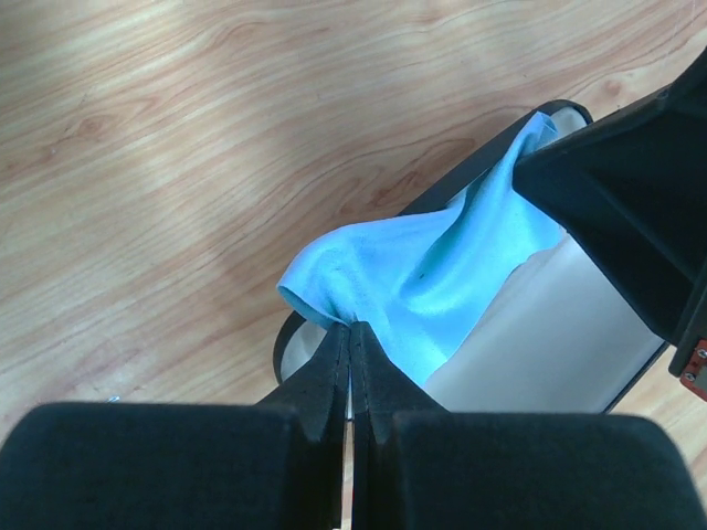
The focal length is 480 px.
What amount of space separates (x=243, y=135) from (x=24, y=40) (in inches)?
3.02

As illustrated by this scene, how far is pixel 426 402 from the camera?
3.42 inches

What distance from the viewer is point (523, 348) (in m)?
0.199

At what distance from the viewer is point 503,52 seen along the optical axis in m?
0.210

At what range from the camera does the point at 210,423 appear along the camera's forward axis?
0.109 ft

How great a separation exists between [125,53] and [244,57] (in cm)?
4.1

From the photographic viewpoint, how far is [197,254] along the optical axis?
0.179 meters

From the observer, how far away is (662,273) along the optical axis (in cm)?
13.0

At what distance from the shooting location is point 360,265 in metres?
0.146

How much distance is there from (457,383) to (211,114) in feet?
0.470

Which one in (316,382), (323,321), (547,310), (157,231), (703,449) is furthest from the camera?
(703,449)

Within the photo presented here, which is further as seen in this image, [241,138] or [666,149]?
[241,138]

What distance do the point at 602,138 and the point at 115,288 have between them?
165 millimetres

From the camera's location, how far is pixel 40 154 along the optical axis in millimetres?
162

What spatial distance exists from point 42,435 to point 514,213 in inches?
6.34

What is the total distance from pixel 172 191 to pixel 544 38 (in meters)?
0.175

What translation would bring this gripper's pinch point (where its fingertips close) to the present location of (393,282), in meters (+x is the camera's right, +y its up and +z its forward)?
(0.013, 0.015, 0.004)

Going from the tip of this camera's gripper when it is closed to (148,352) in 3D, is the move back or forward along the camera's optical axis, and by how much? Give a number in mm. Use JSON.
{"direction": "forward", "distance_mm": 27}

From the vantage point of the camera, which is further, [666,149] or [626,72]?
[626,72]

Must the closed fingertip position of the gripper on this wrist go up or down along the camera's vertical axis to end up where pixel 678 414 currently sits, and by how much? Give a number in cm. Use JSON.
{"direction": "down", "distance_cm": 6.0}

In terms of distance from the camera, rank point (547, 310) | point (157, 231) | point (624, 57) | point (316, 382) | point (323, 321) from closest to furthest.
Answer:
1. point (316, 382)
2. point (323, 321)
3. point (157, 231)
4. point (547, 310)
5. point (624, 57)

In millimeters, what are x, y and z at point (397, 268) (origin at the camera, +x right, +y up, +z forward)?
(14, -1, 152)

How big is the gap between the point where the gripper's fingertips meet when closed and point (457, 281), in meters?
0.042

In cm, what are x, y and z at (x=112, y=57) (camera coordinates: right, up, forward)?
(-8.5, 7.3, 16.7)

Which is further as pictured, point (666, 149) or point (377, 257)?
point (377, 257)

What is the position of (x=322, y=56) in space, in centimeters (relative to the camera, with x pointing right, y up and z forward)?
(-1.2, 8.2, 18.7)

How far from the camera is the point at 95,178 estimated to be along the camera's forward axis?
168 millimetres
